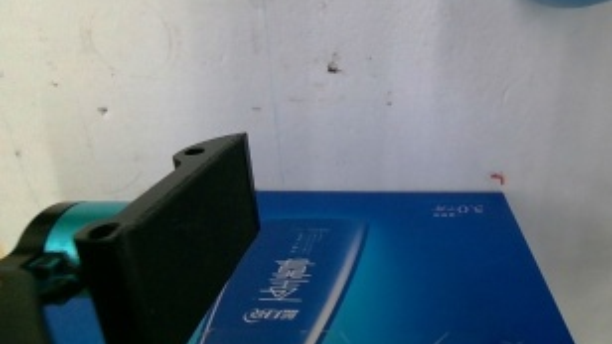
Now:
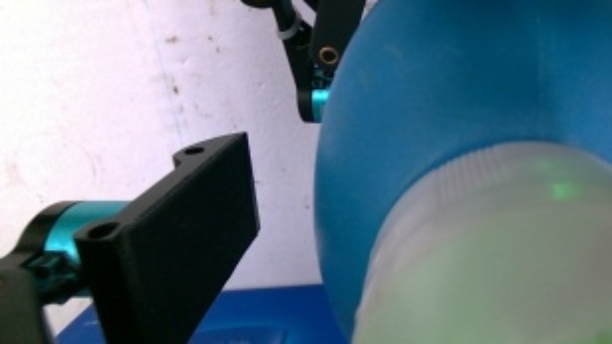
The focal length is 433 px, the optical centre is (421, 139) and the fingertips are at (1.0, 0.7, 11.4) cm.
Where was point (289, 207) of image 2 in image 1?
[370, 101]
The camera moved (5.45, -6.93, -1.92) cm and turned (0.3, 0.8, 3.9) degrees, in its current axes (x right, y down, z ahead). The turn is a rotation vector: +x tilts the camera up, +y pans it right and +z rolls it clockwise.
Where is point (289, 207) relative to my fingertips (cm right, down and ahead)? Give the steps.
Match in image 1: (370, 101)
Lens distortion: small
Without the rotation = (370, 101) rotated by (-0.3, -0.8, -3.9) degrees = (361, 107)
Shift in y = 107 - 207 = -100 px
Pixels from centre = 107 - 139 = -32 px
Depth = (focal length × move down - pixels from centre × move ahead) / shift = (433 × (-6.93) - (-32) × (-1.92)) / (-100) = (-3000.69 - 61.44) / (-100) = -3062.13 / (-100) = 30.6 cm
Right of the camera = (x - centre x) × depth / focal length = (289 - 421) × 30.6 / 433 = -9.3 cm
Down from the camera = (y - centre y) × depth / focal length = (207 - 139) × 30.6 / 433 = 4.8 cm
Offset = (right, down, depth) - fingertips = (-9.3, 4.8, 30.6) - (1.0, 0.7, 11.4) = (-10.3, 4.1, 19.2) cm
Between the fingers? no
